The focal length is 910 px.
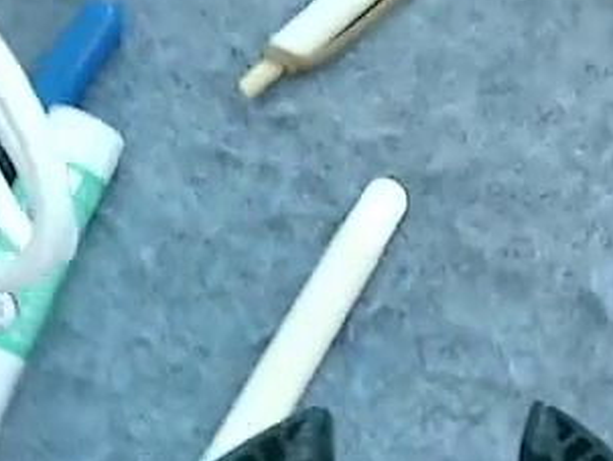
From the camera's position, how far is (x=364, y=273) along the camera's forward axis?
0.722 feet

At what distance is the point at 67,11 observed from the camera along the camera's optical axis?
0.863 ft

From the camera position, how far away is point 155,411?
0.22 m

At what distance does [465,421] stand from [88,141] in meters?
0.11

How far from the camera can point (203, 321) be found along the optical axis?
0.741 ft

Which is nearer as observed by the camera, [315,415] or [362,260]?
[315,415]

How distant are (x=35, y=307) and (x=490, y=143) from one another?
117 mm

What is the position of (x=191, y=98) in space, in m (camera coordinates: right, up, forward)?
(-0.030, 0.035, 0.247)

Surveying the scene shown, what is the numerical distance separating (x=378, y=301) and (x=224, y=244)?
42 mm

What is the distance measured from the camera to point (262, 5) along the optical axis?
253 mm

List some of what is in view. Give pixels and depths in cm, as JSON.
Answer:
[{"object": "pale pen", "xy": [309, 315], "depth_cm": 21.6}]

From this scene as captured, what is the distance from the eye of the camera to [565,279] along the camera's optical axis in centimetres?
21.2

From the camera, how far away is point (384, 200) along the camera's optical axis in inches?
8.77

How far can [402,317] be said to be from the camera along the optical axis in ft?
0.71

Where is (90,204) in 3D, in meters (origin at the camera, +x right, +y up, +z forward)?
(-0.053, 0.006, 0.232)

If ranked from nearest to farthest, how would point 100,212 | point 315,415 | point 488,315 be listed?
point 315,415
point 488,315
point 100,212

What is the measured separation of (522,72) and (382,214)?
0.05 m
